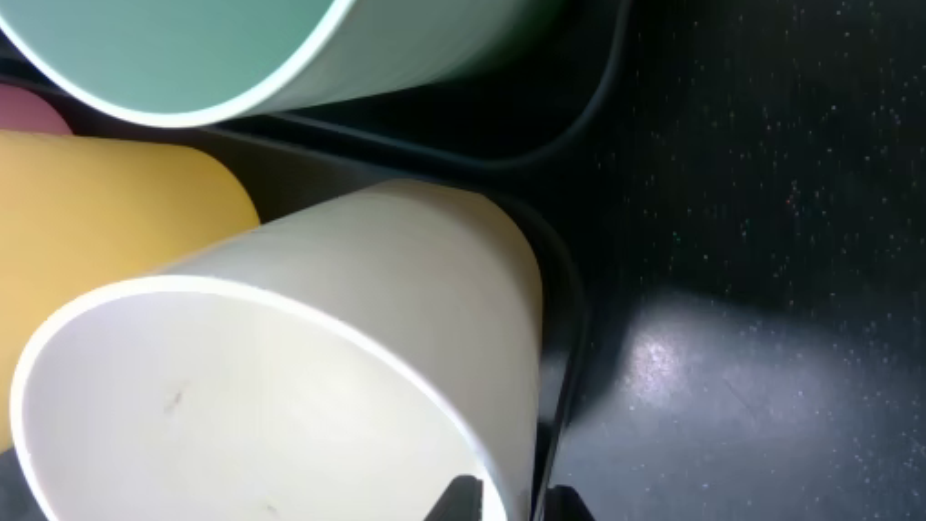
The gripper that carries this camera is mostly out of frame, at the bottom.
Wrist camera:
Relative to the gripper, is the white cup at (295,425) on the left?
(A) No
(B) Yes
(B) Yes
